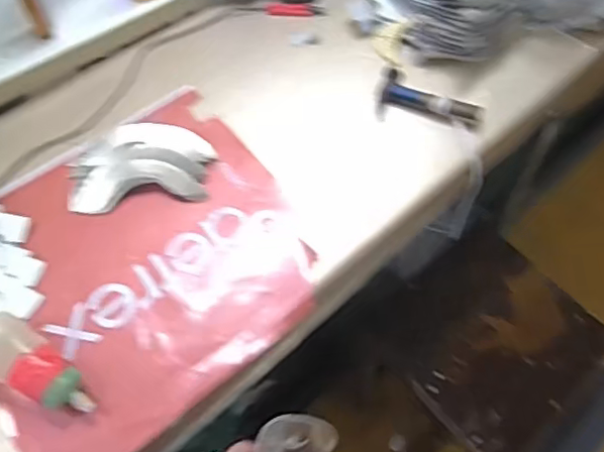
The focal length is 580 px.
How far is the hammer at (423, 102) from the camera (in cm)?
90.4
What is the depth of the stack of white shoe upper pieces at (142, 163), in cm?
82.5
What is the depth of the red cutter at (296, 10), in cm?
102.9
